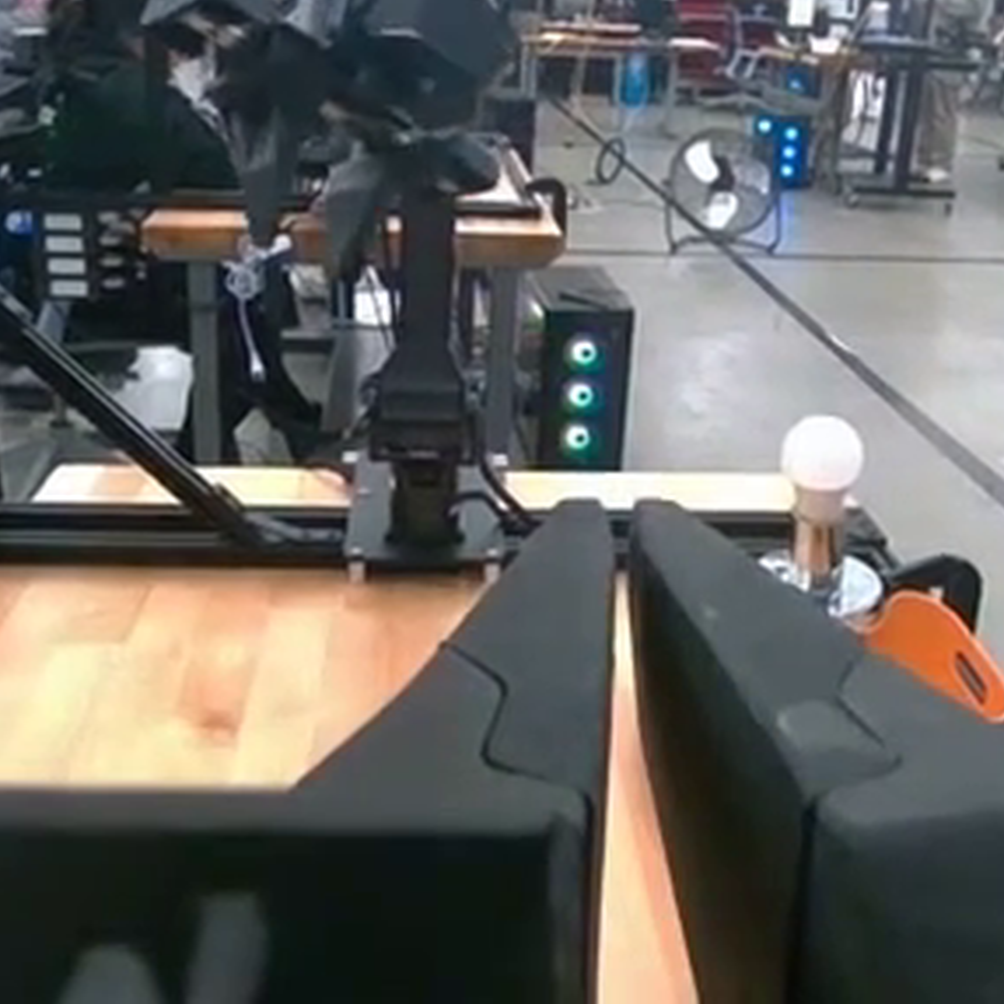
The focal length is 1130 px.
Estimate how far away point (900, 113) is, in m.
5.66
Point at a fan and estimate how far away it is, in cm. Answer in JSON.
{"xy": [722, 169], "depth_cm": 551.5}
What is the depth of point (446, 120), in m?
0.55
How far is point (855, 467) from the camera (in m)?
0.82
